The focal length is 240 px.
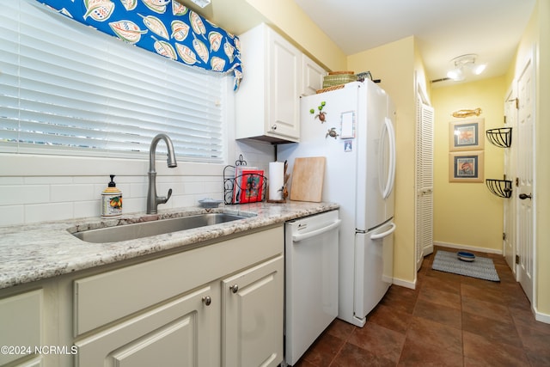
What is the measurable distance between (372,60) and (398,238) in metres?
1.97

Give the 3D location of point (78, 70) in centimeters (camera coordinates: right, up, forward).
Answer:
(-99, 57, 120)

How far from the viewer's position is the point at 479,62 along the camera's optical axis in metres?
3.00

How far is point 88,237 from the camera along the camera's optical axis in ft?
3.43

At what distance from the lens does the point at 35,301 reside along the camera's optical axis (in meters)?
0.55

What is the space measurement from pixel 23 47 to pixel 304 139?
5.68 feet

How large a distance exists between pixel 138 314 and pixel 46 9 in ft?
4.69

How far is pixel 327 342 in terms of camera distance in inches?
63.6

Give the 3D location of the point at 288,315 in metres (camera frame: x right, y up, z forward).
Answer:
(0.08, -0.76, 1.35)

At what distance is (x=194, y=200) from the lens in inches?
64.6

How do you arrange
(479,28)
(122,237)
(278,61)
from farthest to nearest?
(479,28), (278,61), (122,237)

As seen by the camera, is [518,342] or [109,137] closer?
[109,137]

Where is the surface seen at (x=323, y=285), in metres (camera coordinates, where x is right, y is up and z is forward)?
(0.33, -0.70, 1.63)

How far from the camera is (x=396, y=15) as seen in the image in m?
2.09

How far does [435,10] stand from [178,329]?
114 inches

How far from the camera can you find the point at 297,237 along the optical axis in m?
1.34

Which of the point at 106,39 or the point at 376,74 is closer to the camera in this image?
the point at 106,39

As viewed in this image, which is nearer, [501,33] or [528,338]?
[528,338]

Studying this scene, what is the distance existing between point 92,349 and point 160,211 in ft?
2.70

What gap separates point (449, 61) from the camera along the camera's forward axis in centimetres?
297

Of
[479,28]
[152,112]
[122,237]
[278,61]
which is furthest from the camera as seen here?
[479,28]

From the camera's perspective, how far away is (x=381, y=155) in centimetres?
196

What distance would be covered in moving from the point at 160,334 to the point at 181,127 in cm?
126
